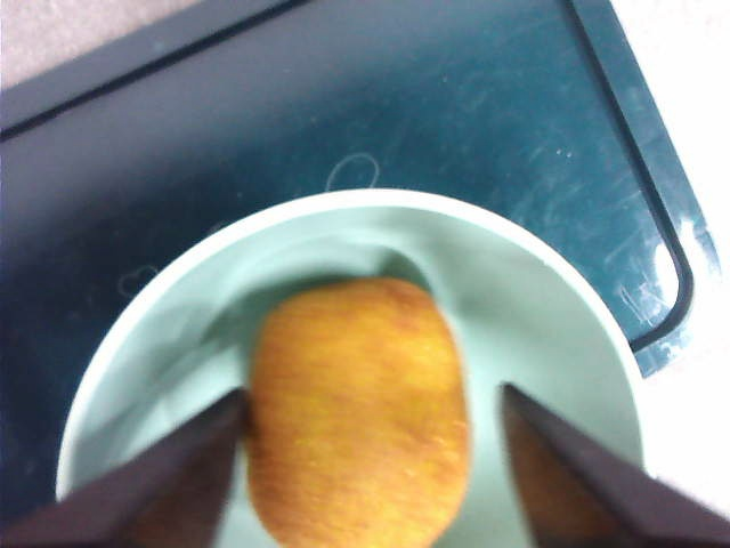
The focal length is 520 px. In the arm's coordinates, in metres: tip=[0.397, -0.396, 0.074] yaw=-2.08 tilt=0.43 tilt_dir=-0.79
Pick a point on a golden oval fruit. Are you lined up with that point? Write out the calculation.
Golden oval fruit: at (359, 412)
Spot straight below the gripper: (377, 399)
Offset right in the image ≈ -0.005 m
Offset up in the image ≈ -0.002 m
Image right, in the arm's axes = (cos(yaw), sin(yaw)) = (cos(-2.08), sin(-2.08)) = (-0.487, -0.873)
Image up, in the arm's axes = (-sin(yaw), cos(yaw)) = (0.873, -0.487)
Move = offset right × image right + offset up × image up = -0.005 × (-0.487, -0.873) + (-0.002) × (0.873, -0.487) = (0.001, 0.005) m
Goal = tip + move = (0.397, -0.396) + (0.001, 0.005) = (0.398, -0.391) m
Length of the move = √(0.001² + 0.005²) = 0.005 m
Lined up (within 0.02 m)? 0.005 < 0.02, so yes
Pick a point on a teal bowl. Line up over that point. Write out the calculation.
Teal bowl: at (570, 343)
Spot straight below the gripper: (377, 399)
Offset right in the image ≈ 0.047 m
Offset up in the image ≈ 0.012 m
Image right, in the arm's axes = (cos(yaw), sin(yaw)) = (cos(-2.08), sin(-2.08)) = (-0.487, -0.873)
Image up, in the arm's axes = (-sin(yaw), cos(yaw)) = (0.873, -0.487)
Move = offset right × image right + offset up × image up = 0.047 × (-0.487, -0.873) + 0.012 × (0.873, -0.487) = (-0.012, -0.047) m
Goal = tip + move = (0.397, -0.396) + (-0.012, -0.047) = (0.385, -0.443) m
Length of the move = √((-0.012)² + (-0.047)²) = 0.049 m
Lined up before moving (within 0.02 m)? 0.049 ≥ 0.02, so no
